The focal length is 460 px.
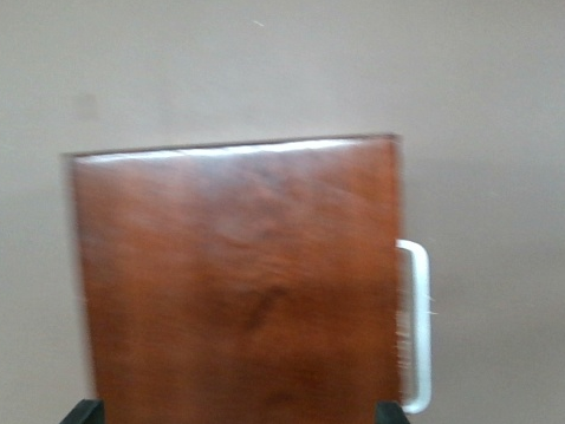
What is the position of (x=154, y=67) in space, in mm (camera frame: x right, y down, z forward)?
(-152, -170, 548)

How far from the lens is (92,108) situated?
0.55 meters

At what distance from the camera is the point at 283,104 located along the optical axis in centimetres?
55.8

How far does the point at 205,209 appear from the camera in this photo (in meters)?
0.35

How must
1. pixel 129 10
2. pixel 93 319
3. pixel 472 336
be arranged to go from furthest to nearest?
pixel 472 336, pixel 129 10, pixel 93 319

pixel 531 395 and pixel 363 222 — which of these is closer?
pixel 363 222

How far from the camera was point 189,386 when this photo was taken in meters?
0.36

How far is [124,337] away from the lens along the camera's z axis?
13.95 inches

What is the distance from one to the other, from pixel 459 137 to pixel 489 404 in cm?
34.7

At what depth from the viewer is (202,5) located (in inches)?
21.51

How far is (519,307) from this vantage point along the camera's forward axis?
58.2 cm

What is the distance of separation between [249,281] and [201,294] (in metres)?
0.04

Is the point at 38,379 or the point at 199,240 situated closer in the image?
the point at 199,240

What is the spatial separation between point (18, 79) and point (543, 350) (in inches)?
28.81

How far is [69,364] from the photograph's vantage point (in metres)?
0.56

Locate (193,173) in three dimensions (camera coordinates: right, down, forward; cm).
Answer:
(-6.8, -2.9, 35.0)

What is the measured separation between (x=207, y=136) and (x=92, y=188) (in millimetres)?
226

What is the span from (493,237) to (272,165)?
1.174 feet

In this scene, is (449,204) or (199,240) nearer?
(199,240)

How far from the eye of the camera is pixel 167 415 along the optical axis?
359 millimetres

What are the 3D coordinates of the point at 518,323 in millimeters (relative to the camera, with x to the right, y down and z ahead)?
(301, 143, 583)

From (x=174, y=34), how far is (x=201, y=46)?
0.03m

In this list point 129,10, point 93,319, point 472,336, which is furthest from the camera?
point 472,336
